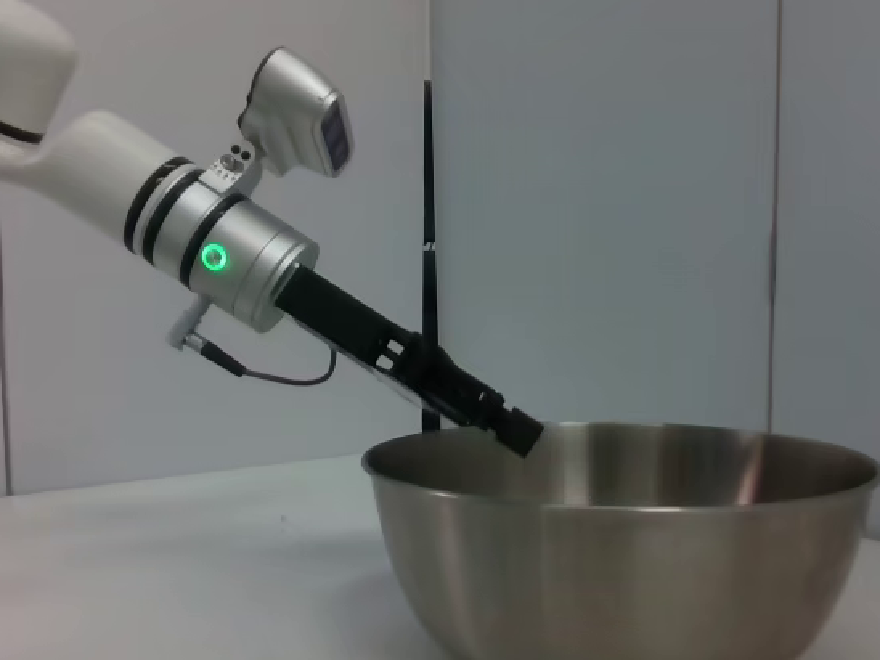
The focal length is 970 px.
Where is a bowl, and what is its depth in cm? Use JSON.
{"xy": [625, 567], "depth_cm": 34.2}
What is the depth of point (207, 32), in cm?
82.9
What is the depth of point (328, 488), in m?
0.821
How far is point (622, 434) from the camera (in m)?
0.533
